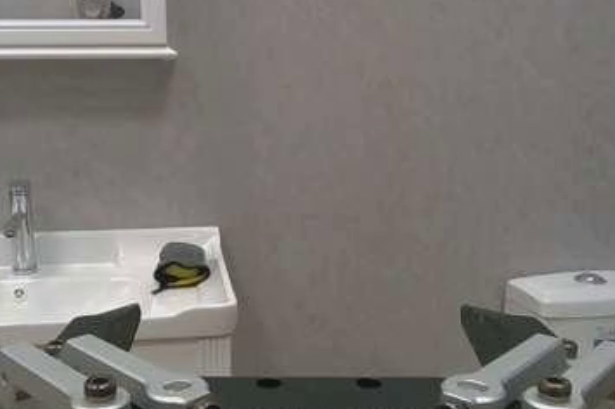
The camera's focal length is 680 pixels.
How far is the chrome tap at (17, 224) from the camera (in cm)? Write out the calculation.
Actual span ≈ 19.1 cm
Edge pixels: (13, 182), (23, 274)
Span in the image = √((23 − 13)² + (274 − 182)²) = 93 px
Distance = focal length × actual span ÷ span in the image = 680 × 19.1 ÷ 93 = 139.7 cm
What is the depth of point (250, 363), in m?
1.550
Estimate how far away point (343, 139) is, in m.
1.501
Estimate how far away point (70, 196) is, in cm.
144.1
